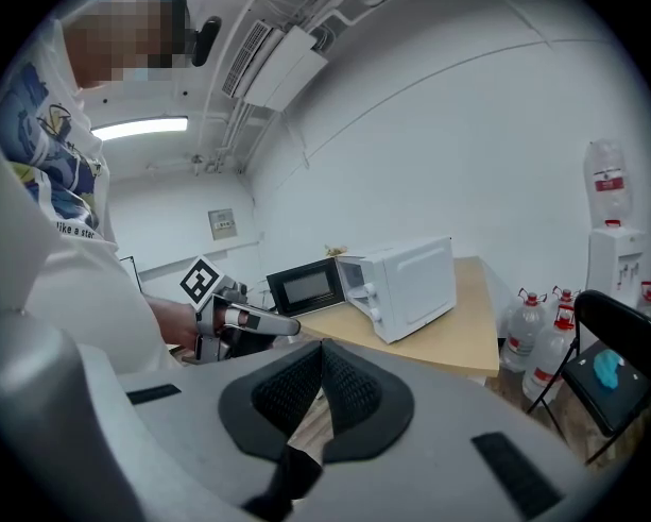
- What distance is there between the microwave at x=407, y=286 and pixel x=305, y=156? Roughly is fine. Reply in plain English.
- Around 195 centimeters.
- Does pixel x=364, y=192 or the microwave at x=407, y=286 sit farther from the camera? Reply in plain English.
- Pixel x=364, y=192 lies farther out.
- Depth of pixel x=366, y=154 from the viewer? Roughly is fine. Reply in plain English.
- It's roughly 124 centimeters from the lens.
